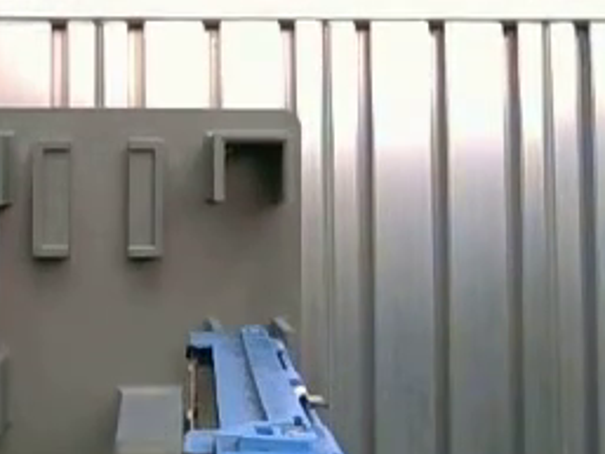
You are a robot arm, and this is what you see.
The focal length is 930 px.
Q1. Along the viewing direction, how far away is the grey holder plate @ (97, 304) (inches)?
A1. Estimated at 18.3 inches.

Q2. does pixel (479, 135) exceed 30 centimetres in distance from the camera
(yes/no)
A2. yes

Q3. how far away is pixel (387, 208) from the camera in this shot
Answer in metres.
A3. It's 0.497 metres away.

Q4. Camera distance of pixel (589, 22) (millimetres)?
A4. 510 millimetres from the camera.

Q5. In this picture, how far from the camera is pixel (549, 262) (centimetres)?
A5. That's 51.2 centimetres.

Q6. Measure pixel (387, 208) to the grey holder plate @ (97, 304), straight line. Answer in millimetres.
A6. It comes to 158 millimetres.

